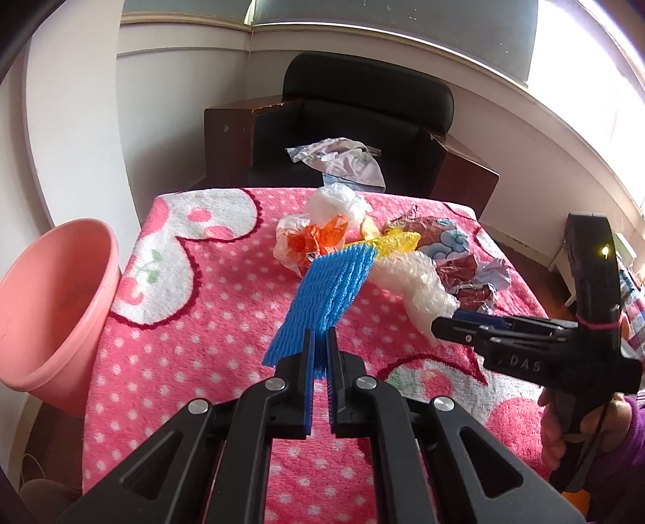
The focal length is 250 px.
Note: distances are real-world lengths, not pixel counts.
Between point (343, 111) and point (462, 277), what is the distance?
3.293 feet

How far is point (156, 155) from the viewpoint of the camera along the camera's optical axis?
0.820 metres

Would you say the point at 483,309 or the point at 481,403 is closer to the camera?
the point at 481,403

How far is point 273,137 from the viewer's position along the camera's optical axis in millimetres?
771

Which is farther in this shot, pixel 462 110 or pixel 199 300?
pixel 462 110

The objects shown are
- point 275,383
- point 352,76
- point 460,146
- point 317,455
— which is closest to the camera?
point 275,383

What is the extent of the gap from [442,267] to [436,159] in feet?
1.738

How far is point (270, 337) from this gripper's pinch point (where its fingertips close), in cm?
6.9

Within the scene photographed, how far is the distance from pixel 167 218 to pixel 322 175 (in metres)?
0.551

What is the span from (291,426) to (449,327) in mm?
153

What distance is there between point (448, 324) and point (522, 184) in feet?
5.040

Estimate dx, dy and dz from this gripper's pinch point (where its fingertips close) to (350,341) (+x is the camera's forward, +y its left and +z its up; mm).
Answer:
(63, -23, -19)

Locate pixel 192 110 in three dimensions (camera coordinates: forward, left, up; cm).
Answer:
(89.1, 62.5, 78.7)

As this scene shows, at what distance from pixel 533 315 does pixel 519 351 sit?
0.707 ft

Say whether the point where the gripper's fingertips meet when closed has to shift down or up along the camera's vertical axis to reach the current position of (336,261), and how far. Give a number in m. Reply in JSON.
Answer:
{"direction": "up", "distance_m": 0.042}

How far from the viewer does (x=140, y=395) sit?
126 millimetres

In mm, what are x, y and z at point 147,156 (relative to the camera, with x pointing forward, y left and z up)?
(768, 732, 493)

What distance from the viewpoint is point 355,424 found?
65 millimetres

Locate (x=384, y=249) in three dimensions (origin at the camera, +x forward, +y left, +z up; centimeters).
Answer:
(23.9, -6.1, 2.4)

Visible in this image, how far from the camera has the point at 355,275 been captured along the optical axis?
0.473 feet

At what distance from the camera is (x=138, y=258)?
0.671ft

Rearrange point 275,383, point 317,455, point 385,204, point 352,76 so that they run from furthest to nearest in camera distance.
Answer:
point 352,76 > point 385,204 > point 317,455 > point 275,383

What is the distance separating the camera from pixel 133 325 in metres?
0.160

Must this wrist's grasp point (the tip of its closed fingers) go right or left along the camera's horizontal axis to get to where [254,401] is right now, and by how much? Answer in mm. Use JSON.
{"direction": "left", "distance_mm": 20}

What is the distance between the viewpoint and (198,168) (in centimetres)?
114.0

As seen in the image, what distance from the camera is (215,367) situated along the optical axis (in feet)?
0.522

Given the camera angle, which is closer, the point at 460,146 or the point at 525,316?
the point at 525,316
